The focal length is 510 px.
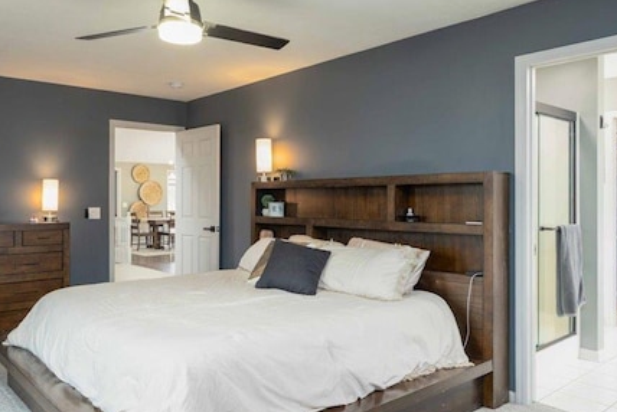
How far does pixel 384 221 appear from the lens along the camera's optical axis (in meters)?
3.85

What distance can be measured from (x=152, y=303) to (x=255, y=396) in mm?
1037

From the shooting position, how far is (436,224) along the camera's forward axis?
358 centimetres

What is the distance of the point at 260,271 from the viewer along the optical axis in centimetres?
382

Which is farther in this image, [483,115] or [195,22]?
[483,115]

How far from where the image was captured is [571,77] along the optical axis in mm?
4508

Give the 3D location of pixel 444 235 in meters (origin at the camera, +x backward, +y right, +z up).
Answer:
(-3.74, 0.95, -0.21)

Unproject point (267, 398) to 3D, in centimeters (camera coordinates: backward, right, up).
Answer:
(-220, -18, -82)

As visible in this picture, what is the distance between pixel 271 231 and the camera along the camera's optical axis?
4.86 m

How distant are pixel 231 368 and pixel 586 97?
152 inches

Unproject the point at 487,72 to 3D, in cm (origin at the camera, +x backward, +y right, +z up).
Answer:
(-355, 120, 90)

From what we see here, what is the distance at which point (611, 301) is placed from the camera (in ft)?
17.6

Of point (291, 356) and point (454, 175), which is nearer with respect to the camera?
point (291, 356)

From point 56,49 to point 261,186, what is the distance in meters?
2.16

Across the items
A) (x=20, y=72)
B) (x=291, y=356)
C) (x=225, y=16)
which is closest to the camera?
(x=291, y=356)

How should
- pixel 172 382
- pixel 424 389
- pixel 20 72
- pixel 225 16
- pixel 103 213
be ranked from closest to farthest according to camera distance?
1. pixel 172 382
2. pixel 424 389
3. pixel 225 16
4. pixel 20 72
5. pixel 103 213

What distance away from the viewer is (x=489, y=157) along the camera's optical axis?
3.56 meters

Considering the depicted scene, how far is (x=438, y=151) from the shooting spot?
3.82 m

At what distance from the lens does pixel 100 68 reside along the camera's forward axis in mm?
4509

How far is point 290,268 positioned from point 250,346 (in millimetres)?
1218

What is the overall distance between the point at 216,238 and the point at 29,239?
1.90 meters

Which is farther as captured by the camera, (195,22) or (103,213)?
(103,213)

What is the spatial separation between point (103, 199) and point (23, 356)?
281 cm
